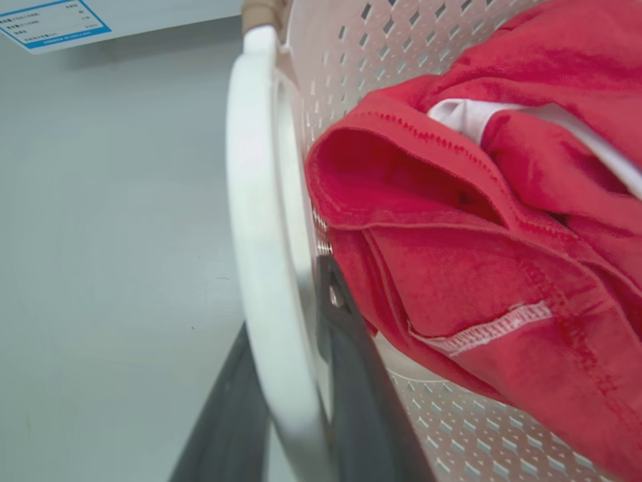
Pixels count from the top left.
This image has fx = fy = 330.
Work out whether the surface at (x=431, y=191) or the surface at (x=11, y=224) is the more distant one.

The surface at (x=11, y=224).

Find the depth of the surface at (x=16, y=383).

About 24.6 cm.

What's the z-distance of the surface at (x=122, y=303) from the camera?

About 25.4 cm.

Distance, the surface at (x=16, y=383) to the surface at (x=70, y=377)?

About 5.0 cm.

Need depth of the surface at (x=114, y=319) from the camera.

About 25.3 cm.

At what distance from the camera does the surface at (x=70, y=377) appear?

About 24.9 cm.

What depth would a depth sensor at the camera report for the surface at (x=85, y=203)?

About 25.6 cm.

